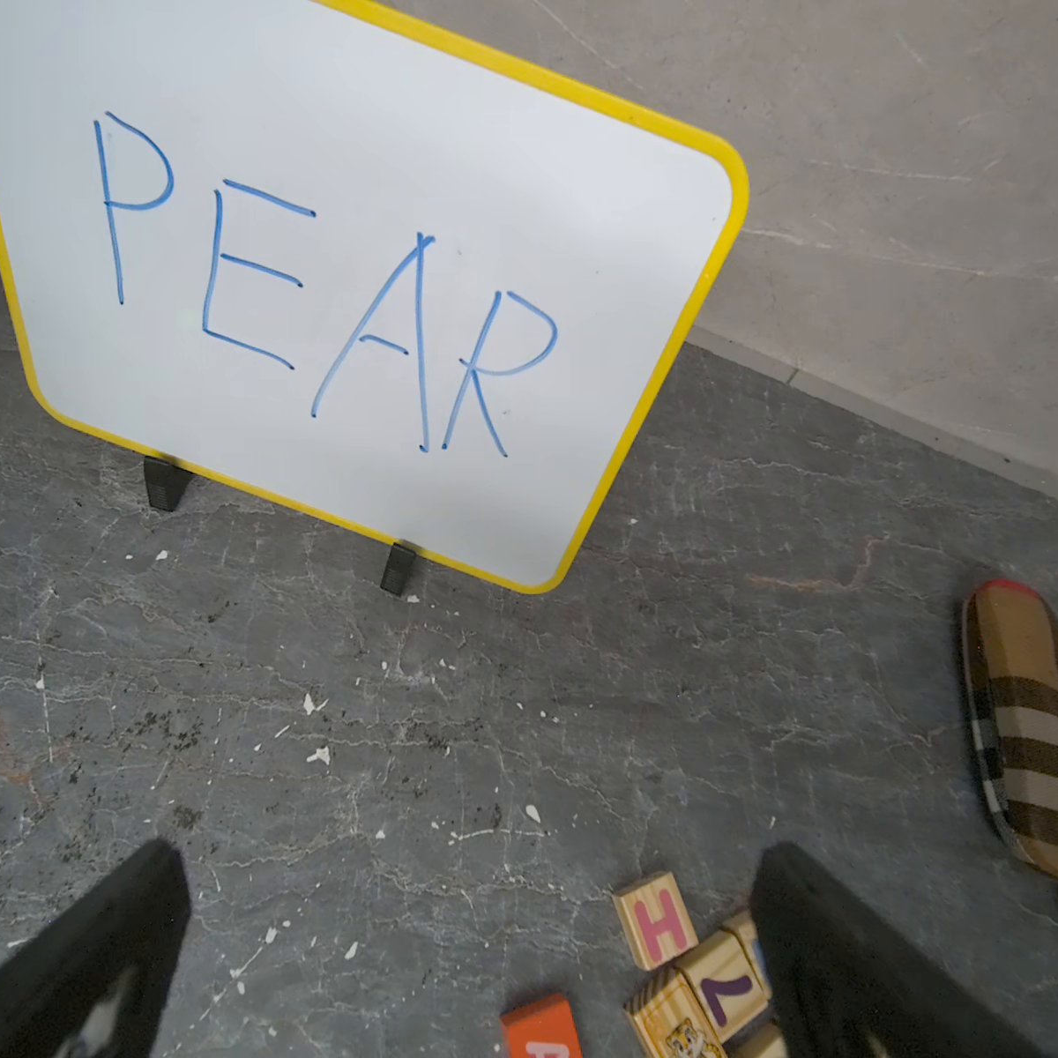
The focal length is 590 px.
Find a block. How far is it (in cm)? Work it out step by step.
Location: (650, 905)
Opposite edges: (625, 932), (686, 909)
Size in pixels = √((686 - 625)² + (932 - 909)²) = 65 px
Physical size ≈ 3.2 cm
Depth = focal length · physical size / size in pixels = 590 · 3.2 / 65 = 29.0 cm
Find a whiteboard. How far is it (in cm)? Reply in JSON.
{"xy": [362, 258], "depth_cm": 24.0}
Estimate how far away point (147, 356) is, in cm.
28.8
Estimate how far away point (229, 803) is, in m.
0.282
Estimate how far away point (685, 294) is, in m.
0.223
